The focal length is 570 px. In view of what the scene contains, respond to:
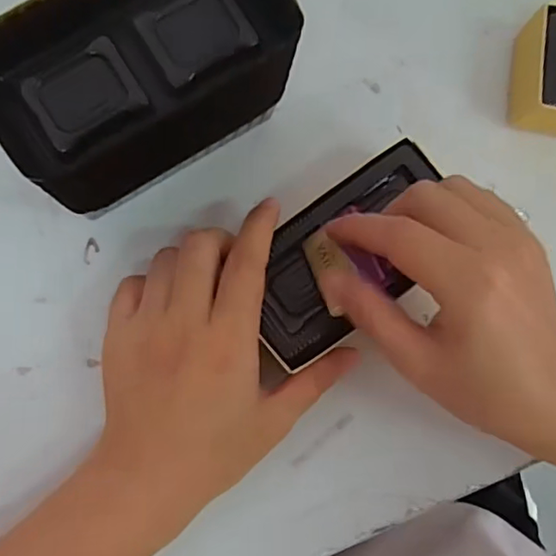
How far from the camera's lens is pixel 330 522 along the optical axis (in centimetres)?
27.9

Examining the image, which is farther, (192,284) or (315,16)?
(315,16)

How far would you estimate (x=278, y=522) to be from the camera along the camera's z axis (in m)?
0.28

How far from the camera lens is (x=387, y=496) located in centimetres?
28.6

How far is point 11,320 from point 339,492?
18.1 centimetres

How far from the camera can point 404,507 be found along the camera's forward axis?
285mm

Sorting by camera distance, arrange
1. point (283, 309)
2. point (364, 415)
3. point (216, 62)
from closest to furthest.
point (216, 62) < point (283, 309) < point (364, 415)

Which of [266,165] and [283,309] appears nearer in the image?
[283,309]

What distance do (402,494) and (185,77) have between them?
22.2 centimetres

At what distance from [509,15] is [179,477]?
0.980 feet

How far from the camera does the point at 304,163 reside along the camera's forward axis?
0.30m

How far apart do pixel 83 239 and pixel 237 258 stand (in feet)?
0.29

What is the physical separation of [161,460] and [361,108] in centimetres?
20.4

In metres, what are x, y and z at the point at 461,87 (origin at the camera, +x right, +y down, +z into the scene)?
(0.101, -0.103, 0.313)

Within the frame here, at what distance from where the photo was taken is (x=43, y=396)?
0.900 ft

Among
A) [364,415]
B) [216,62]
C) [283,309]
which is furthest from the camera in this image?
[364,415]

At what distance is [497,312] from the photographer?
0.651 ft

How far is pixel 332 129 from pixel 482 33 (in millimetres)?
103

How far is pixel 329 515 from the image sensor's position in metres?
0.28

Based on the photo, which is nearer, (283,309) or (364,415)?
(283,309)

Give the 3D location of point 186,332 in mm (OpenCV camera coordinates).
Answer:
(-38, 23, 236)

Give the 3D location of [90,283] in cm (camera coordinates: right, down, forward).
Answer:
(-9.1, 0.3, 28.1)

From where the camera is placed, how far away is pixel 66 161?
0.22m
